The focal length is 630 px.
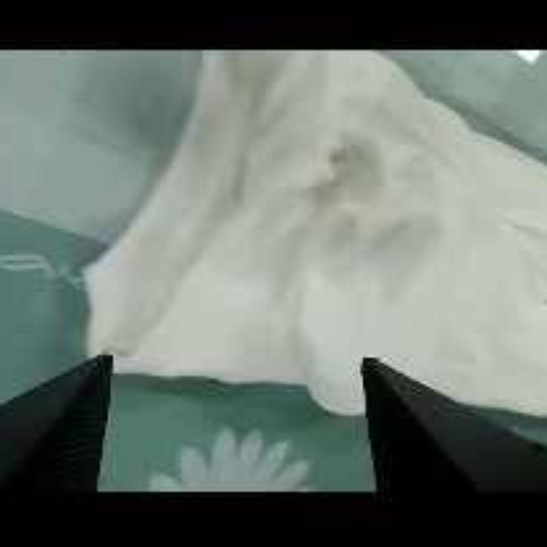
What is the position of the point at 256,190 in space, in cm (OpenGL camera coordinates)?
(-0.9, 4.2, -31.9)

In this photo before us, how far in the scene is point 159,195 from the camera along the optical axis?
0.292m

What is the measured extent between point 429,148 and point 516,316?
0.482ft

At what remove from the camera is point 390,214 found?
1.209ft

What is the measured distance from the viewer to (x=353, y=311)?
0.367 m

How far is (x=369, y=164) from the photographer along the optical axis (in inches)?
13.92

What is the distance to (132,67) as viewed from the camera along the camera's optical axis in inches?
10.84

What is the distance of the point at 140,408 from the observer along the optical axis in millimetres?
304

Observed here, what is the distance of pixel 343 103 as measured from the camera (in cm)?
33.7

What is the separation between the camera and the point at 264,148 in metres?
0.317

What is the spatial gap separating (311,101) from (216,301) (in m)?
0.113

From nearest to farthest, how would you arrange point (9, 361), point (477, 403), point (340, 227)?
1. point (9, 361)
2. point (340, 227)
3. point (477, 403)

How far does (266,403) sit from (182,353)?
0.061 meters

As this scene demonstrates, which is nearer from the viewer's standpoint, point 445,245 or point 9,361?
point 9,361

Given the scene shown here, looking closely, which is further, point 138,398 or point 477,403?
point 477,403

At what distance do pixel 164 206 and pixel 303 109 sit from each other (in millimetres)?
90

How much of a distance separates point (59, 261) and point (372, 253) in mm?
178

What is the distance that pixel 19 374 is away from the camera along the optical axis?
267mm

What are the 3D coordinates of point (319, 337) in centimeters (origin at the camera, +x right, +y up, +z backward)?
(2.6, -3.6, -35.7)

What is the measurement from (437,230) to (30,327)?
24.4 centimetres

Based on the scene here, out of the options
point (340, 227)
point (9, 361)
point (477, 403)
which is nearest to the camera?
point (9, 361)

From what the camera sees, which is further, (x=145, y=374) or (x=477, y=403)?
(x=477, y=403)

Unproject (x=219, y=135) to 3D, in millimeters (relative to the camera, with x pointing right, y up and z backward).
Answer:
(-26, 66, -303)
